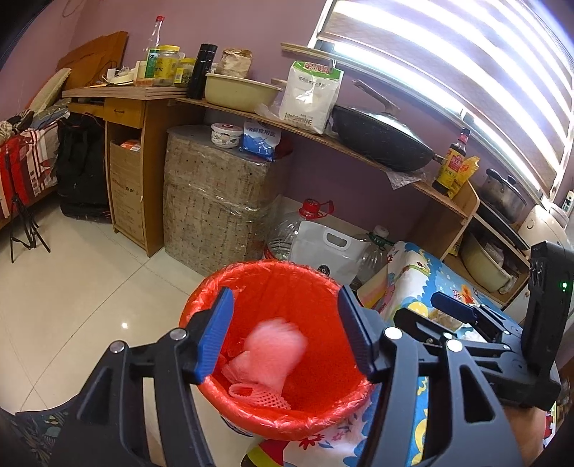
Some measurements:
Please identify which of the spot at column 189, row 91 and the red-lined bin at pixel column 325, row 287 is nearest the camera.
red-lined bin at pixel column 325, row 287
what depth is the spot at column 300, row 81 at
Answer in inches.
19.3
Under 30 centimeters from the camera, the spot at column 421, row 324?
yep
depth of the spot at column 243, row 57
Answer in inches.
23.5
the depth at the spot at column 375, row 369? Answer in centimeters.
6.1
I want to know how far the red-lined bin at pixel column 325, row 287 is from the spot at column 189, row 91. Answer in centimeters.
70.9
